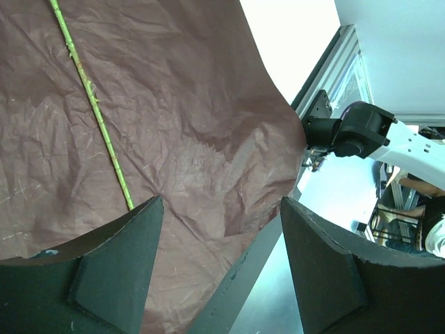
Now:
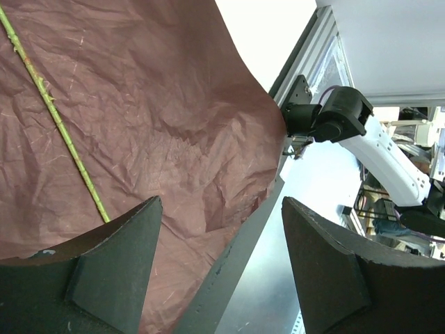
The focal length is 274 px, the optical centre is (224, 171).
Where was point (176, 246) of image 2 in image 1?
[196, 248]
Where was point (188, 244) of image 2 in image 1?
[207, 247]
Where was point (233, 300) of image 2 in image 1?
[246, 307]
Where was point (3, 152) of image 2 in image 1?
[52, 146]
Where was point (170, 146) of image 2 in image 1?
[196, 151]
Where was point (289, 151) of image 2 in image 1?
[307, 163]
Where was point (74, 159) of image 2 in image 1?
[110, 157]
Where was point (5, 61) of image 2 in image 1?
[61, 65]
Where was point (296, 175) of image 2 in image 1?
[313, 187]
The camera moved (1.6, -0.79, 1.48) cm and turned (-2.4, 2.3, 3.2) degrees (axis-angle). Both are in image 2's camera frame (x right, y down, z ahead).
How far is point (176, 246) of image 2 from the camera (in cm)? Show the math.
Match in image 1: (196, 248)
Lens distortion: small
Without the rotation = (196, 248) rotated by (2.4, -2.3, -3.2) degrees = (189, 238)
Parallax in x = 189 - 176 = 13 px
Pixels from centre = 189 - 224 = -35 px
Depth = (focal length * move right - pixels from centre * move ahead) / parallax = (274 * 1.6 - (-35) * 1.48) / 13 = (438.4 - (-51.8)) / 13 = 490.2 / 13 = 37.7 cm
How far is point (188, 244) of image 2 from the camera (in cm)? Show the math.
Match in image 1: (207, 247)
Lens distortion: small
Without the rotation = (207, 247) rotated by (2.4, -2.3, -3.2) degrees = (200, 236)
Parallax in x = 200 - 188 = 12 px
Pixels from centre = 200 - 224 = -24 px
Depth = (focal length * move right - pixels from centre * move ahead) / parallax = (274 * 1.6 - (-24) * 1.48) / 12 = (438.4 - (-35.52)) / 12 = 473.92 / 12 = 39.5 cm
